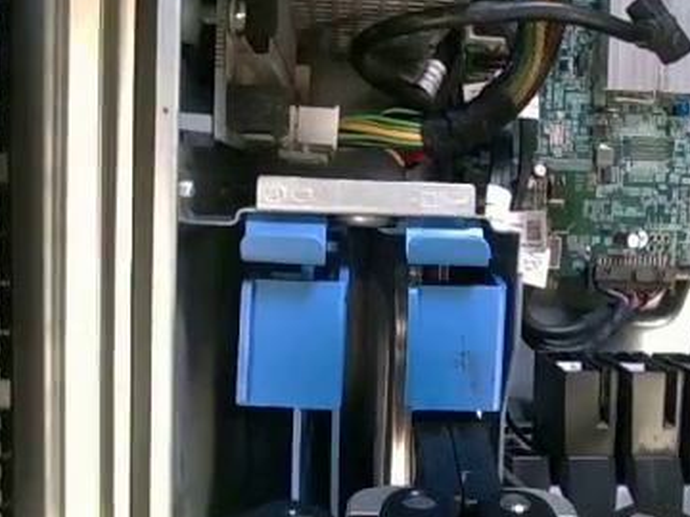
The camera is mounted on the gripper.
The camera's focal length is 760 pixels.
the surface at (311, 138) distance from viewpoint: 0.205 meters
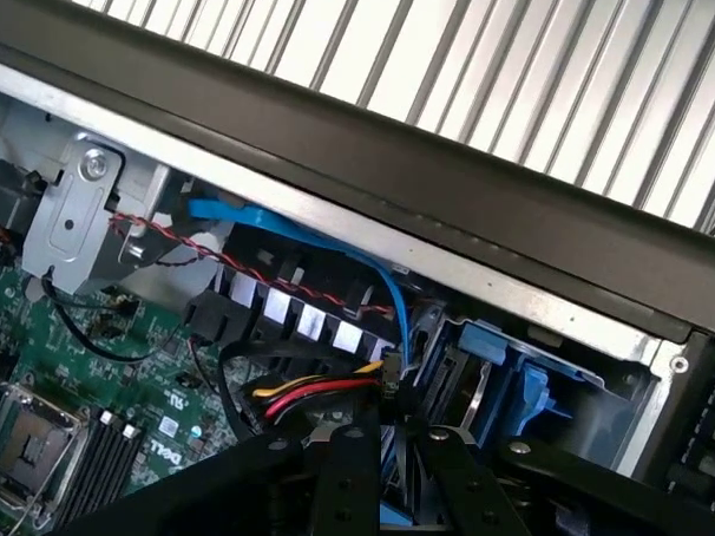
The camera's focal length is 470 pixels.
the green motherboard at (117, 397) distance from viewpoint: 0.345 meters
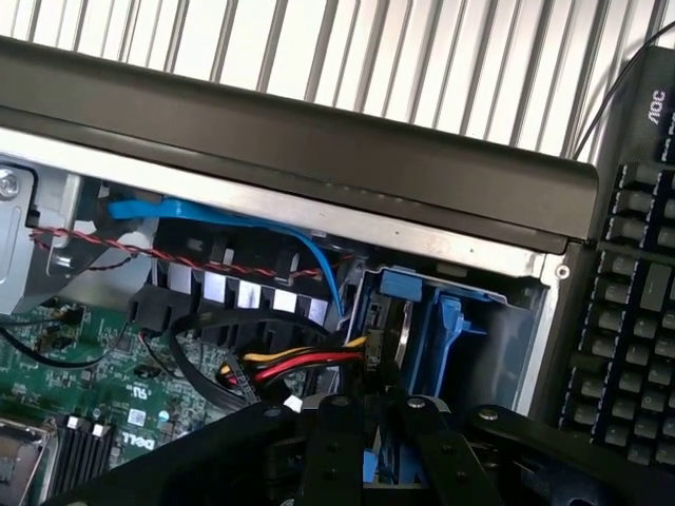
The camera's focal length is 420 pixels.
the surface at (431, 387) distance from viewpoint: 0.199 meters
